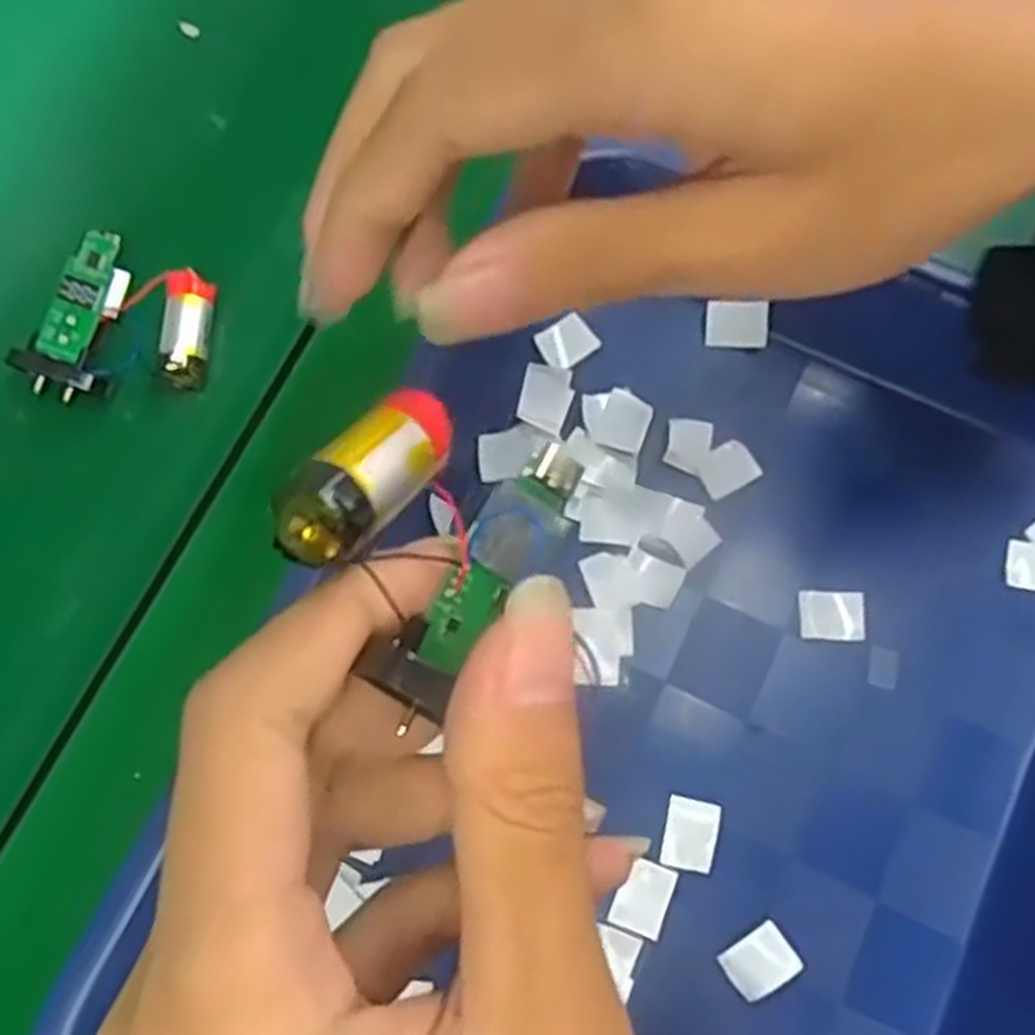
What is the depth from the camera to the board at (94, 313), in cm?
33.0
